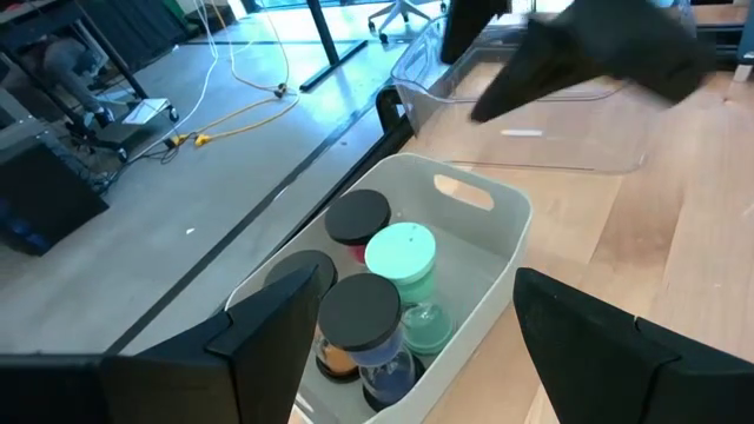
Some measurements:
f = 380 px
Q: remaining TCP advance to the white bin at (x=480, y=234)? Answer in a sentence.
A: Ignoring sideways offset, the white bin at (x=480, y=234) is ahead of the fingertips along the gripper's pointing direction by 8.2 inches.
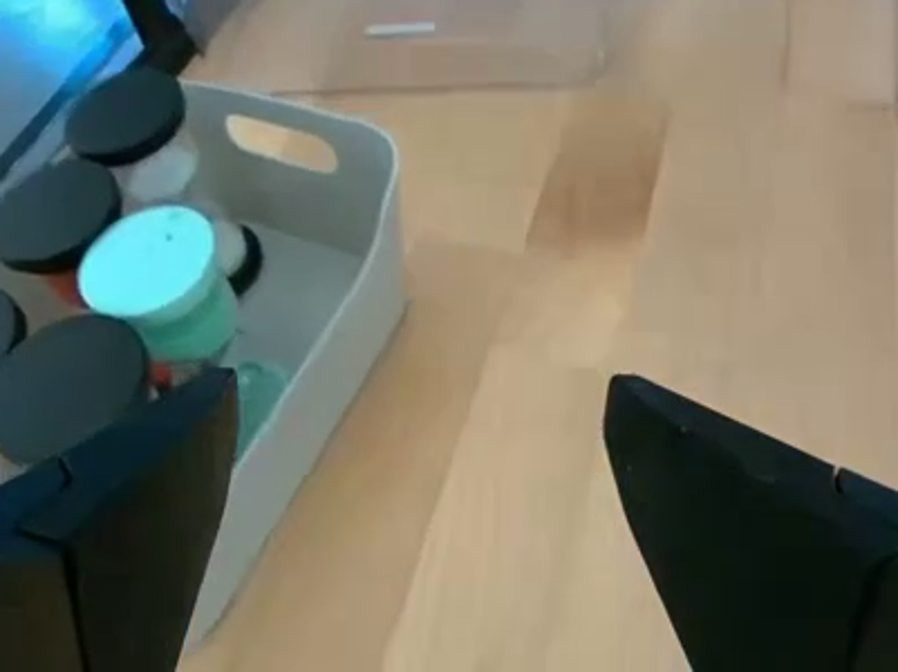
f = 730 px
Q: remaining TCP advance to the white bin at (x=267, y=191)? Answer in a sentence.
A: Ignoring sideways offset, the white bin at (x=267, y=191) is ahead of the fingertips along the gripper's pointing direction by 9.2 inches.
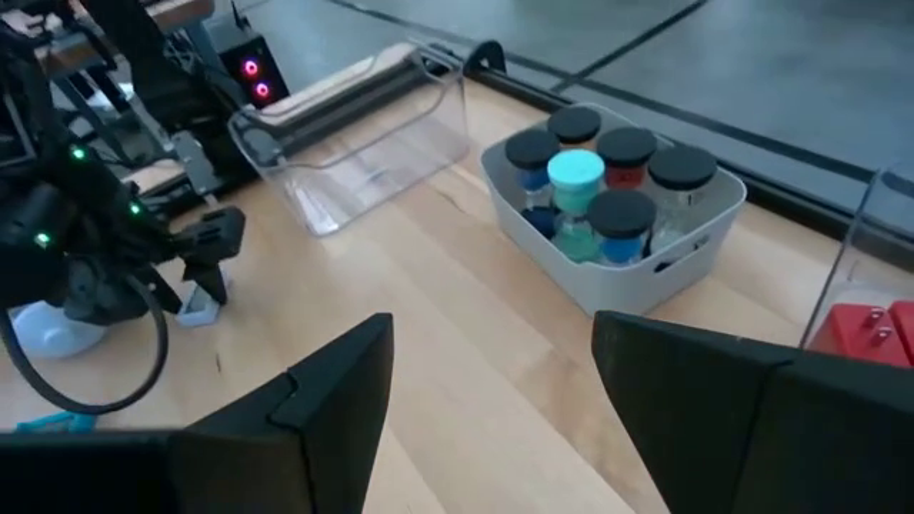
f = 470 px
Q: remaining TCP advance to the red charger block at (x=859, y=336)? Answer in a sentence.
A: Ignoring sideways offset, the red charger block at (x=859, y=336) is ahead of the fingertips along the gripper's pointing direction by 5.6 inches.
